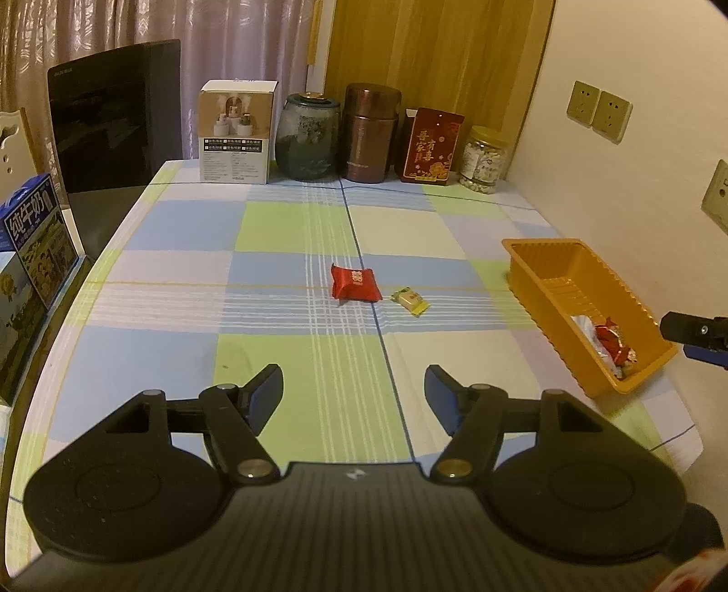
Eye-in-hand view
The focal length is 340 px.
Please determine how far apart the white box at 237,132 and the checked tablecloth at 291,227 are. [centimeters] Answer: 21.0 cm.
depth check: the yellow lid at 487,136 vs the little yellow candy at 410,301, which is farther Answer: The yellow lid.
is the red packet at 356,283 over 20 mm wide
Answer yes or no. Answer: Yes.
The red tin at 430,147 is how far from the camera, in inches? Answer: 25.4 in.
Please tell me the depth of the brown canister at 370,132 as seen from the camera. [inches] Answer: 23.8 in.
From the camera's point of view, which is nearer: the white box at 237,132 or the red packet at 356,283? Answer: The red packet.
